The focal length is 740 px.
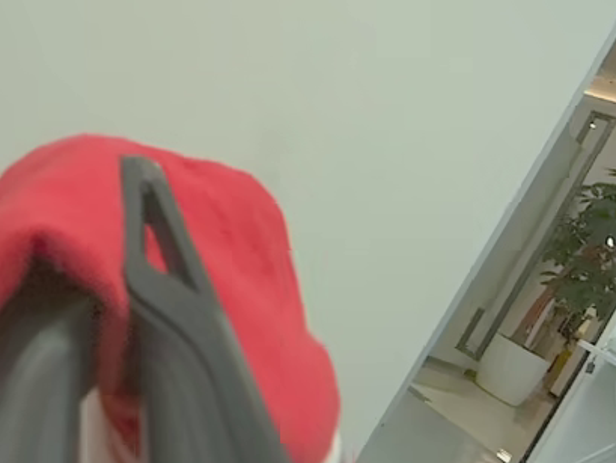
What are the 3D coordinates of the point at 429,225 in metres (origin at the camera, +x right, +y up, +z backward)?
(0.155, 0.011, -1.085)

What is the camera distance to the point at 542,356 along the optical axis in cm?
447.7

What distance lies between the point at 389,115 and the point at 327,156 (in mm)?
101

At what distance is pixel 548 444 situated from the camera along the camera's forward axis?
143.43 inches

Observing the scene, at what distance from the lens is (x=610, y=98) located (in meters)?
4.36

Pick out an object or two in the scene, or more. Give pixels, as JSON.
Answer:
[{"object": "jersey", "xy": [57, 193]}]

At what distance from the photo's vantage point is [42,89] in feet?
1.85

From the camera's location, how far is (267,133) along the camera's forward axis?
2.553ft

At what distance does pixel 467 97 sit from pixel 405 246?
209 millimetres

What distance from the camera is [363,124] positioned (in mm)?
887

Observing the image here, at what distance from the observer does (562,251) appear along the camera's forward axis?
439.6 centimetres

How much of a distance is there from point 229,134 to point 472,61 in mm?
389

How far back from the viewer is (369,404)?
1179 millimetres

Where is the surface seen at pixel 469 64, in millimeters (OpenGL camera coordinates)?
(195, 209, -987)
